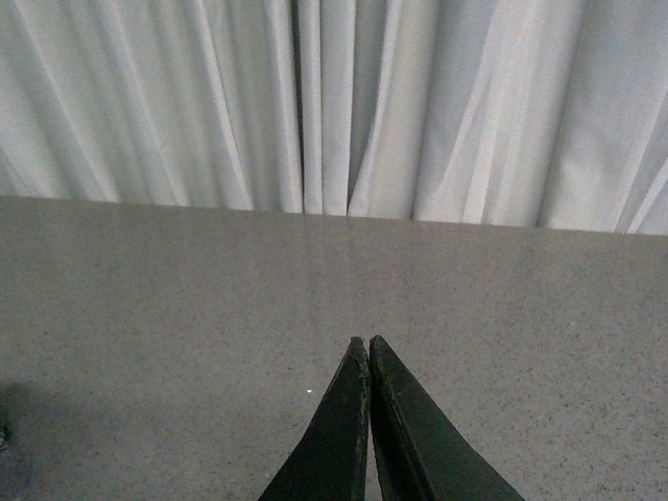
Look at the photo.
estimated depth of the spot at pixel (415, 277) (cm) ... 52
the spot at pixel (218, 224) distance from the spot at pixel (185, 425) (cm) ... 37
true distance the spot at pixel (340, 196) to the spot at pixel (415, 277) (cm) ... 20
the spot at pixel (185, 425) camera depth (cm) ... 35
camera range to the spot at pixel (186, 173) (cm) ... 71
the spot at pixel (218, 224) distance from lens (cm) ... 66
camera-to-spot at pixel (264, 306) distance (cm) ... 48
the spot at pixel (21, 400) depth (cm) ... 38
